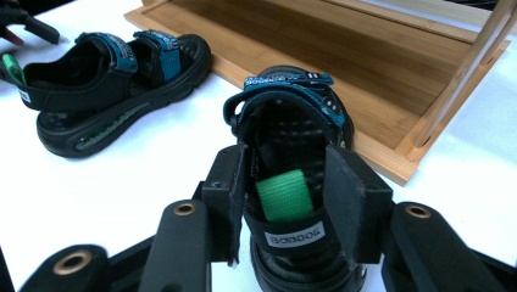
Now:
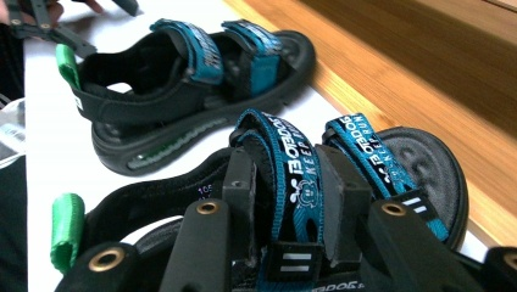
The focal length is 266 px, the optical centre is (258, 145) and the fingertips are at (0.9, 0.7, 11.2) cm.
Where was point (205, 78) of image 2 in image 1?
[125, 68]
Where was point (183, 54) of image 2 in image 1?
[105, 52]
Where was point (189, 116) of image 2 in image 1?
[119, 102]
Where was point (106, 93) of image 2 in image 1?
[49, 85]
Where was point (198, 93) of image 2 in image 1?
[122, 81]
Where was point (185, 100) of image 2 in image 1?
[114, 88]
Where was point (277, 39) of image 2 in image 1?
[176, 39]
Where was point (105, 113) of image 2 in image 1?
[50, 102]
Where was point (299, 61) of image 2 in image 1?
[196, 53]
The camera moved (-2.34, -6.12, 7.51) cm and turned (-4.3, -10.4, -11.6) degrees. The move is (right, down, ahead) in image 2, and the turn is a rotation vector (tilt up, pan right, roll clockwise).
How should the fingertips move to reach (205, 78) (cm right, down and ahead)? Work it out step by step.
Same point in image 1: (125, 68)
Lens distortion: small
Without the rotation = (125, 68) rotated by (4.3, 10.4, 11.6) degrees = (197, 32)
Shift in y = 32 - 78 = -46 px
Pixels from centre = 32 - 145 = -113 px
Depth = (focal length * move down - pixels from centre * move ahead) / shift = (266 * (-6.12) - (-113) * 7.51) / (-46) = (-1627.92 - (-848.63)) / (-46) = -779.29 / (-46) = 16.9 cm
Right of the camera = (x - centre x) * depth / focal length = (205 - 258) * 16.9 / 266 = -3.4 cm
Down from the camera = (y - centre y) * depth / focal length = (78 - 145) * 16.9 / 266 = -4.3 cm
From the fingertips = (right, down, depth) - fingertips = (-3.4, -4.3, 16.9) - (0.9, 0.7, 11.2) = (-4.3, -5.0, 5.7) cm
Between the fingers? no
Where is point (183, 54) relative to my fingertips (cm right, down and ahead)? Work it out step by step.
Same point in image 1: (105, 52)
Lens distortion: small
Without the rotation = (105, 52) rotated by (4.3, 10.4, 11.6) degrees = (182, 14)
Shift in y = 14 - 54 = -40 px
Pixels from centre = 14 - 145 = -131 px
Depth = (focal length * move down - pixels from centre * move ahead) / shift = (266 * (-6.12) - (-131) * 7.51) / (-40) = (-1627.92 - (-983.81)) / (-40) = -644.11 / (-40) = 16.1 cm
Right of the camera = (x - centre x) * depth / focal length = (183 - 258) * 16.1 / 266 = -4.5 cm
Down from the camera = (y - centre y) * depth / focal length = (54 - 145) * 16.1 / 266 = -5.5 cm
From the fingertips = (right, down, depth) - fingertips = (-4.5, -5.5, 16.1) - (0.9, 0.7, 11.2) = (-5.4, -6.2, 4.9) cm
Between the fingers? no
